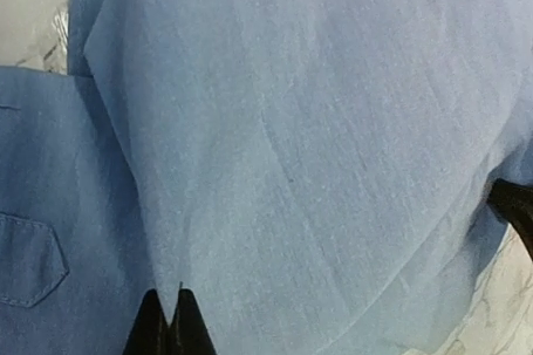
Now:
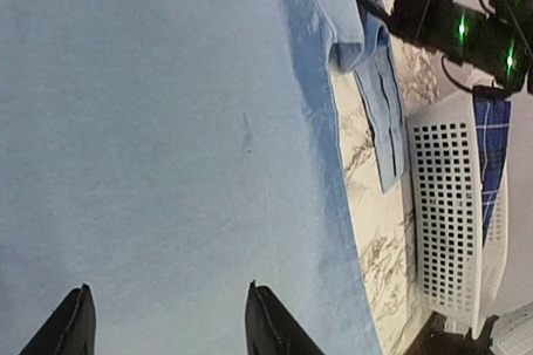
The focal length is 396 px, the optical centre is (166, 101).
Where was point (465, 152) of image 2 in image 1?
out of view
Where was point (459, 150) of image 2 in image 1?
out of view
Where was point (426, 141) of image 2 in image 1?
out of view
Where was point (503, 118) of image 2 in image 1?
out of view
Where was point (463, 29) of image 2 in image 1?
out of view
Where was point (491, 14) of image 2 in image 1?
out of view
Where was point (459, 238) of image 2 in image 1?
out of view
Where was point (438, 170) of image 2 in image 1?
out of view
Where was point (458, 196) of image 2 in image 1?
out of view
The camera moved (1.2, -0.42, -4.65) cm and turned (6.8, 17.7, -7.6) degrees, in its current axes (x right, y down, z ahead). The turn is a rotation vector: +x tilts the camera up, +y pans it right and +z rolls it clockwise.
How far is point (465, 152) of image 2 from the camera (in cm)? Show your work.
In image 1: out of view, so can't triangulate
Depth by eye ≈ 35.9 cm
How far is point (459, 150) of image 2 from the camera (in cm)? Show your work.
In image 1: out of view, so can't triangulate
Depth by eye ≈ 36.7 cm
